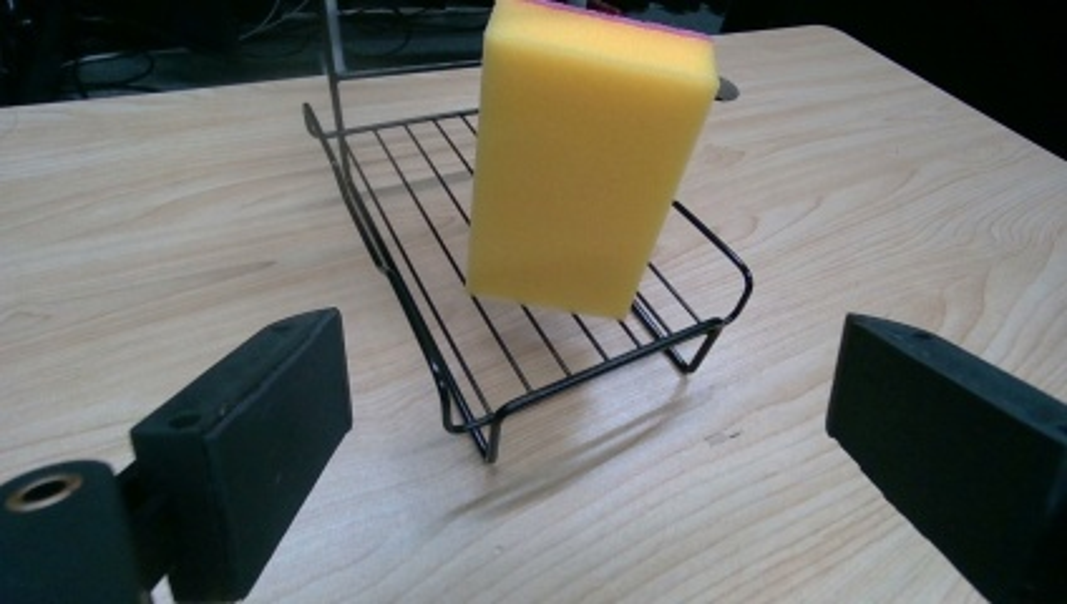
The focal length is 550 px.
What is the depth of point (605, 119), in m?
0.167
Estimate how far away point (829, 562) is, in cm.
21.5
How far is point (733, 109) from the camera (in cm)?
44.7
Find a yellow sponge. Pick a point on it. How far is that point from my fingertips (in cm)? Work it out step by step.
Where the fingertips would meet: pixel (580, 338), depth ≈ 11.4 cm
Yellow sponge: pixel (597, 81), depth ≈ 15.9 cm
Ahead = object depth - fingertip depth = 15.9 - 11.4 = 4.5 cm
Right of the fingertips ≈ 0.9 cm
Down from the fingertips ≈ -7.2 cm
Distance = sqrt(ahead^2 + right^2 + down^2) = sqrt(4.5^2 + 0.9^2 + (-7.2)^2) = 8.5 cm
